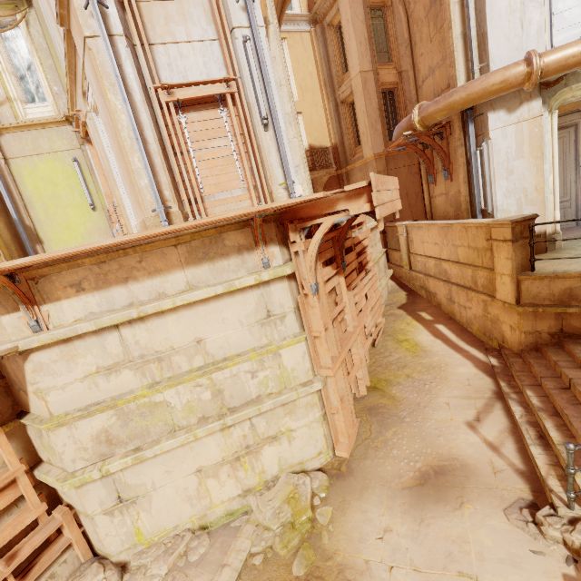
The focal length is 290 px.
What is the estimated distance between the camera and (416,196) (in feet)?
55.5

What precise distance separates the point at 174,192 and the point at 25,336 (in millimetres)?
3587

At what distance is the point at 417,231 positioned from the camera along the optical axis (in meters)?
10.3

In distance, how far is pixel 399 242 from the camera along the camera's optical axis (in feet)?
39.5

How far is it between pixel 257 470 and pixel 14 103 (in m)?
13.2

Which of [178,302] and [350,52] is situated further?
[350,52]

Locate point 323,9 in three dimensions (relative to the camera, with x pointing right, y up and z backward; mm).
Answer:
(1789, 15173, -15688)

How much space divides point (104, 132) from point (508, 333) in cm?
1126

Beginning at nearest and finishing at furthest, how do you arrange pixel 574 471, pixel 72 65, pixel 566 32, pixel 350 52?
pixel 574 471 → pixel 566 32 → pixel 72 65 → pixel 350 52

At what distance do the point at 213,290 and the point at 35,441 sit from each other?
3804 millimetres

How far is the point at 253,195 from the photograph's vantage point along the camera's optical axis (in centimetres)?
655

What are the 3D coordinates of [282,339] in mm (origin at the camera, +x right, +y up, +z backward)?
(-135, -868, -5094)

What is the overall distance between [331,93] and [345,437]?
18.4 metres

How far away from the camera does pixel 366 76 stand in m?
14.5

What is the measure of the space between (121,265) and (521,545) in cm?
655

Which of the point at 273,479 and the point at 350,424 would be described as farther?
the point at 350,424

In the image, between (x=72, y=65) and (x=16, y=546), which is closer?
(x=16, y=546)

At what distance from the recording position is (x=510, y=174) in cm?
696

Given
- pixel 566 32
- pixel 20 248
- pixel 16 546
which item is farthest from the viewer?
pixel 20 248

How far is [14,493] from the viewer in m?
4.47

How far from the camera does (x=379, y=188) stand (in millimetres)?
4090

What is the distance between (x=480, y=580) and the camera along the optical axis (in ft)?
11.8

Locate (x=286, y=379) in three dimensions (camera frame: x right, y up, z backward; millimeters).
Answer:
(-73, -1606, -5219)
